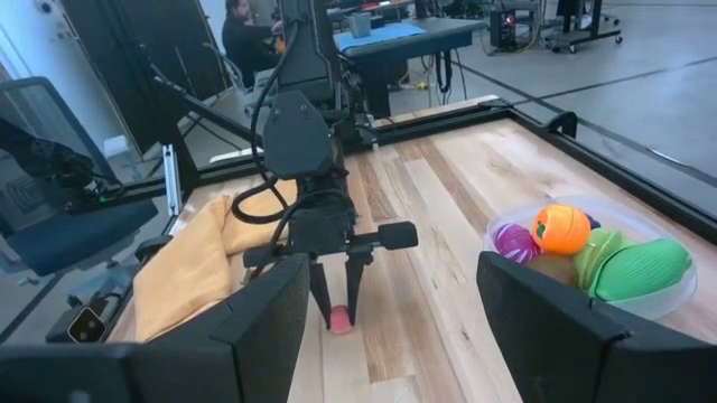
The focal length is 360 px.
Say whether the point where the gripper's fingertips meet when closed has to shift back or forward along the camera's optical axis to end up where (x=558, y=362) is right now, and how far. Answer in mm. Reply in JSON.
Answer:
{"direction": "back", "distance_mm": 39}

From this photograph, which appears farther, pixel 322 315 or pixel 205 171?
pixel 205 171

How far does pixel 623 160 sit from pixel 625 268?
7.773ft

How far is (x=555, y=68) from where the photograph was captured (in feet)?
12.981

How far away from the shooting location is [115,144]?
1655mm

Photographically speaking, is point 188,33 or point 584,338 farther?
point 188,33

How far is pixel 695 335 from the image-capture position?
32.1cm

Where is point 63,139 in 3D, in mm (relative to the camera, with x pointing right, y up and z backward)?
(-1367, 297, -1662)

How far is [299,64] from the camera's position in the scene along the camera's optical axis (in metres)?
0.401

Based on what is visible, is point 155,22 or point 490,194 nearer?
point 490,194

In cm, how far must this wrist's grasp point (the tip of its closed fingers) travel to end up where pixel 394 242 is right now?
26.6

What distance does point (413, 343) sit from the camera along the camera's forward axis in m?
0.369

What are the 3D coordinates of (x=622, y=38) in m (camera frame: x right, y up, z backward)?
(3.223, 2.033, -4.441)

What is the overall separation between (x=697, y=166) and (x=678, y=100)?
1.098 metres

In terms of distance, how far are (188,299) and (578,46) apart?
5467 millimetres

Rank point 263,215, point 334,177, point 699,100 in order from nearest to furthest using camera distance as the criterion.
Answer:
point 334,177 → point 263,215 → point 699,100

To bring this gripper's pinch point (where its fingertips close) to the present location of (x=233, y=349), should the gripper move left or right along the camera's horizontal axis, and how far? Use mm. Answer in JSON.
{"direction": "left", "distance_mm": 31}

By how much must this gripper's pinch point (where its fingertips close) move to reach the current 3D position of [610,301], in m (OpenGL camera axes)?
(0.203, -0.065, -0.200)

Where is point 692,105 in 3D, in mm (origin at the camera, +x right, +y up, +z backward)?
(2428, 716, -2640)

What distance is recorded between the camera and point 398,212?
0.579m

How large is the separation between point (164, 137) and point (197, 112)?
88 mm

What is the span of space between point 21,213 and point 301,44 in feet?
6.145

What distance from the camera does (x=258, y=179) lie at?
0.785 m

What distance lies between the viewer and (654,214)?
46.3 cm

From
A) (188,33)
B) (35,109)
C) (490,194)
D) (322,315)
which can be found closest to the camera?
(322,315)

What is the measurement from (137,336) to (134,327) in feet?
0.121

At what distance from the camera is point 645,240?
42.0 cm
